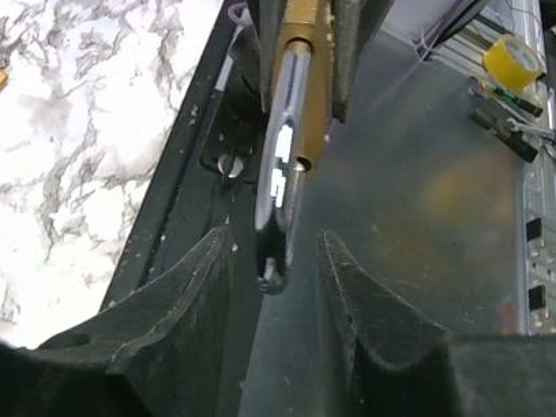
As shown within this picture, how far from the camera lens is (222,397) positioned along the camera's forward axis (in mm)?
522

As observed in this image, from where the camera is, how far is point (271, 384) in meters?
0.55

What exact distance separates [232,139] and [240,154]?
0.068ft

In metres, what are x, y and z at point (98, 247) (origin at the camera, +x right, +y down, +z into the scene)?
(-0.174, 0.037, 0.527)

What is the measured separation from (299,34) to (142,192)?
17.60 inches

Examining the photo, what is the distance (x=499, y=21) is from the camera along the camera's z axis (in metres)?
0.99

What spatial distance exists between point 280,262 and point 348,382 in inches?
2.57

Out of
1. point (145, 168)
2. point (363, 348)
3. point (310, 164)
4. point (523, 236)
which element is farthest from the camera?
point (523, 236)

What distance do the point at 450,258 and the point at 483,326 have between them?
0.312 ft

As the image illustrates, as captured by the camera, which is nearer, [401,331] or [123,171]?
[401,331]

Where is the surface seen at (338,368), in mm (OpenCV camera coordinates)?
(9, 23, 79)

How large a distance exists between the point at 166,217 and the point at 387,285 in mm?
277

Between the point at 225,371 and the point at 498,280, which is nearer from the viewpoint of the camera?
the point at 225,371

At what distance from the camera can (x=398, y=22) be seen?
83.8cm

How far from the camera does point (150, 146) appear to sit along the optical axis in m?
0.59

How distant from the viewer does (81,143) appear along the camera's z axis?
1.834 ft

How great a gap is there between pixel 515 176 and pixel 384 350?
2.788 feet

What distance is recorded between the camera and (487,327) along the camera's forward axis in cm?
69.2

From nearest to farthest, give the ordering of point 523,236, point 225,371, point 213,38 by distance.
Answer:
point 225,371
point 213,38
point 523,236

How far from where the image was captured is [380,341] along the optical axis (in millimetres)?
75

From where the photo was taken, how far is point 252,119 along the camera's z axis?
633 millimetres

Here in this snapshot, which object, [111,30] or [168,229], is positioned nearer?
[168,229]

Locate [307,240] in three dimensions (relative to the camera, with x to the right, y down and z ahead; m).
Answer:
(0.035, 0.037, 0.628)
